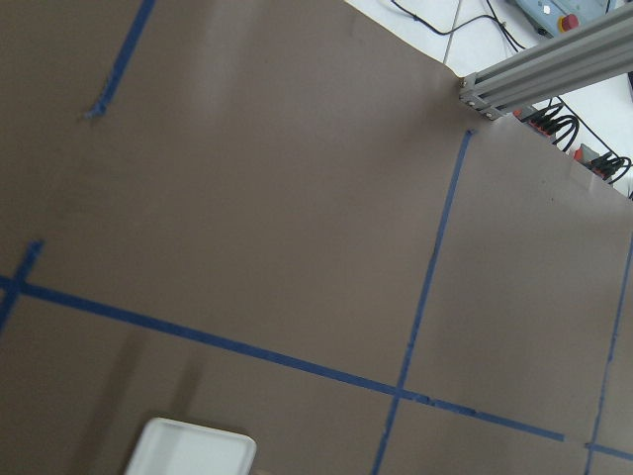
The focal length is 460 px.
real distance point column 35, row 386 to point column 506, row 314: 0.546 m
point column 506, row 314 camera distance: 0.622 m
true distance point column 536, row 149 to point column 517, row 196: 0.082 m
